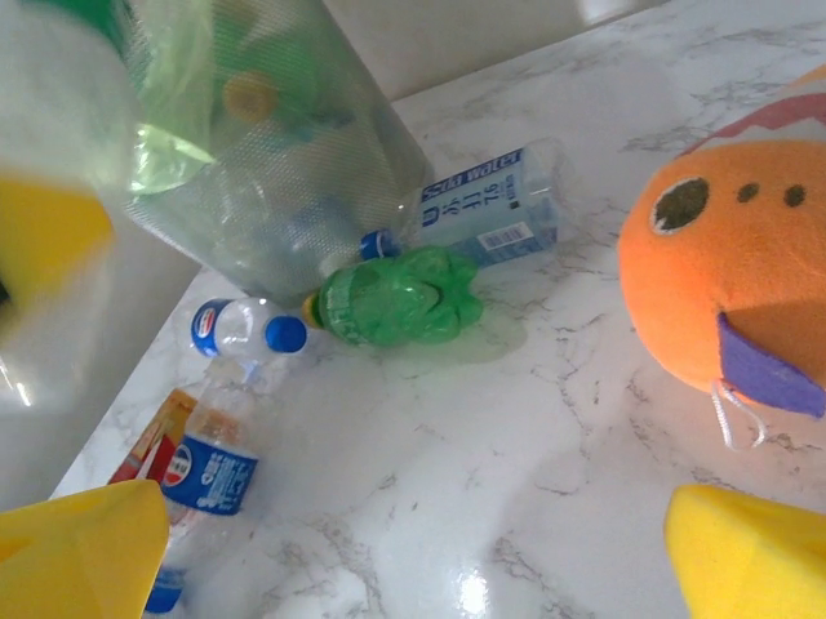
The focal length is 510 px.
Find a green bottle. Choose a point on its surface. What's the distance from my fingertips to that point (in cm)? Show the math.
Where the fingertips would meet: pixel (416, 509), depth ≈ 9.3 cm
Green bottle: pixel (411, 297), depth ≈ 30.3 cm
Ahead = object depth − fingertip depth = 30.3 − 9.3 = 21.0 cm
Right of the fingertips ≈ -0.2 cm
Down from the fingertips ≈ -4.6 cm
Distance = √(ahead² + right² + down²) = √(21.0² + (-0.2)² + (-4.6)²) = 21.5 cm
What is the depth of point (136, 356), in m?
0.691
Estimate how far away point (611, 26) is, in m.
0.441
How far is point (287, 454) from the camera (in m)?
0.372
